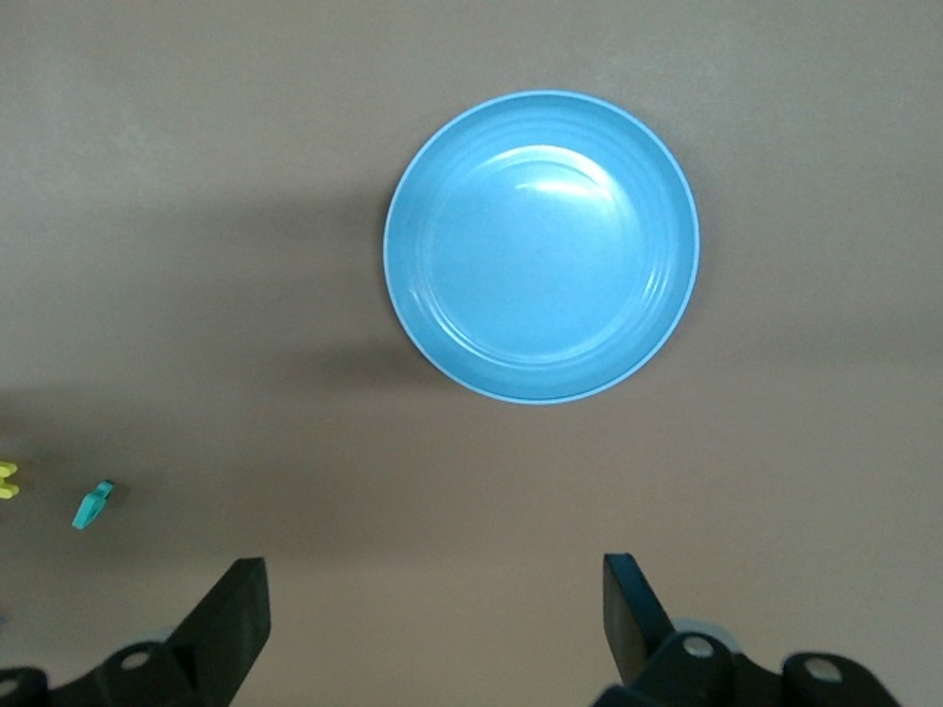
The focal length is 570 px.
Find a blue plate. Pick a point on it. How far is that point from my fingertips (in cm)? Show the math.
Where the fingertips would meet: pixel (437, 563), depth ≈ 16.4 cm
Blue plate: pixel (542, 246), depth ≈ 37.5 cm
Forward = object depth - fingertip depth = 37.5 - 16.4 = 21.1 cm
Right of the fingertips ≈ 5.6 cm
Down from the fingertips ≈ -13.2 cm
Straight-line distance = sqrt(forward^2 + right^2 + down^2) = sqrt(21.1^2 + 5.6^2 + (-13.2)^2) = 25.5 cm
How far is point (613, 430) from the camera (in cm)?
41.9
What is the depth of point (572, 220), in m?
0.369
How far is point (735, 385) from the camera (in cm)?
40.3
